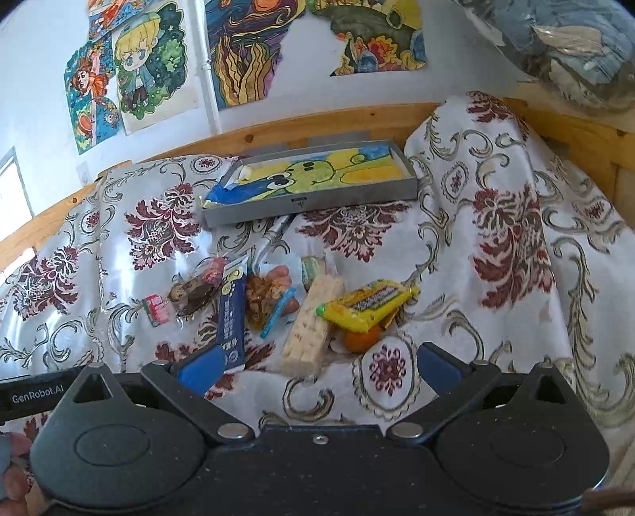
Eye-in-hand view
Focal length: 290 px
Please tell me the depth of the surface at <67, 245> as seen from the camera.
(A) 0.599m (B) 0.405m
B
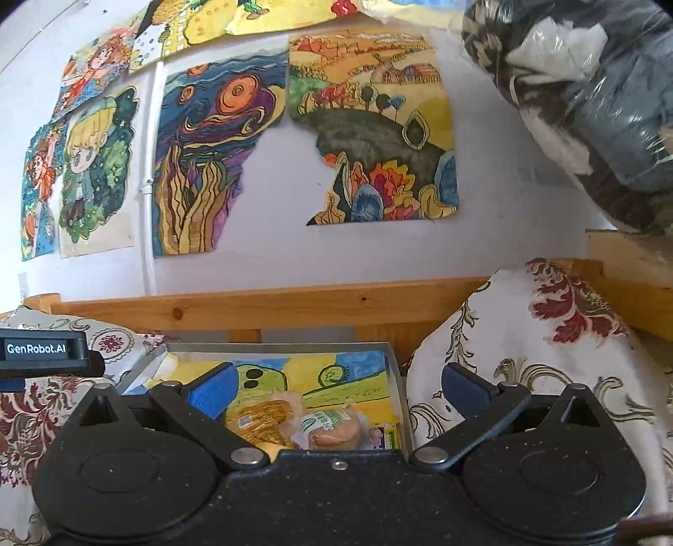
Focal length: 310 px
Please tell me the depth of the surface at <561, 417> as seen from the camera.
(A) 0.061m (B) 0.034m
A
